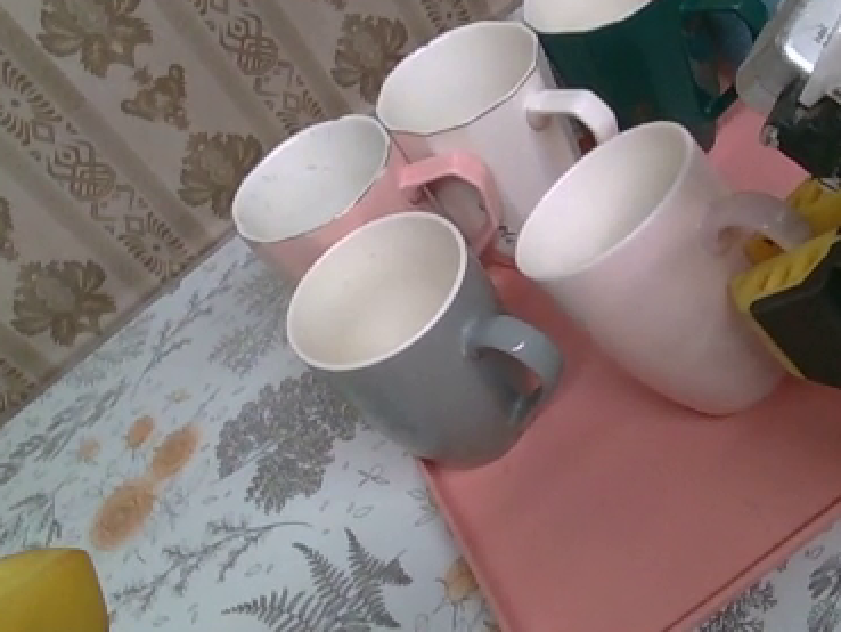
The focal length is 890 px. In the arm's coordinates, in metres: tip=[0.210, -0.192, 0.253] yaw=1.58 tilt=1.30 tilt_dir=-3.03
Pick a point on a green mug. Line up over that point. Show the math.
Green mug: pixel (632, 30)
Where the gripper would land: below the image
Gap right in the image ≈ 0.004 m
Gap up in the image ≈ 0.319 m
Image right, in the arm's axes = (cos(yaw), sin(yaw)) = (cos(1.58), sin(1.58)) = (-0.009, 1.000)
Image up, in the arm's axes = (-sin(yaw), cos(yaw)) = (-1.000, -0.009)
Move = gap right × image right + gap up × image up = 0.004 × (-0.009, 1.000) + 0.319 × (-1.000, -0.009) = (-0.319, 0.001) m
Goal = tip + move = (0.210, -0.192) + (-0.319, 0.001) = (-0.109, -0.191) m
Length of the move = √((-0.319)² + 0.001²) = 0.319 m
Lined up to begin with (within 0.02 m)? 0.319 ≥ 0.02, so no
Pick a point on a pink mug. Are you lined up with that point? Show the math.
Pink mug: pixel (338, 176)
Where the gripper would land: below the image
Gap right in the image ≈ -0.151 m
Gap up in the image ≈ 0.302 m
Image right, in the arm's axes = (cos(yaw), sin(yaw)) = (cos(1.58), sin(1.58)) = (-0.009, 1.000)
Image up, in the arm's axes = (-sin(yaw), cos(yaw)) = (-1.000, -0.009)
Move = gap right × image right + gap up × image up = -0.151 × (-0.009, 1.000) + 0.302 × (-1.000, -0.009) = (-0.301, -0.154) m
Goal = tip + move = (0.210, -0.192) + (-0.301, -0.154) = (-0.091, -0.346) m
Length of the move = √((-0.301)² + (-0.154)²) = 0.338 m
Lined up (within 0.02 m)? 0.338 ≥ 0.02, so no
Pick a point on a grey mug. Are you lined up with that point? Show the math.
Grey mug: pixel (418, 366)
Where the gripper would land: below the image
Gap right in the image ≈ -0.101 m
Gap up in the image ≈ 0.174 m
Image right, in the arm's axes = (cos(yaw), sin(yaw)) = (cos(1.58), sin(1.58)) = (-0.009, 1.000)
Image up, in the arm's axes = (-sin(yaw), cos(yaw)) = (-1.000, -0.009)
Move = gap right × image right + gap up × image up = -0.101 × (-0.009, 1.000) + 0.174 × (-1.000, -0.009) = (-0.173, -0.103) m
Goal = tip + move = (0.210, -0.192) + (-0.173, -0.103) = (0.037, -0.295) m
Length of the move = √((-0.173)² + (-0.103)²) = 0.201 m
Lined up (within 0.02 m)? 0.201 ≥ 0.02, so no
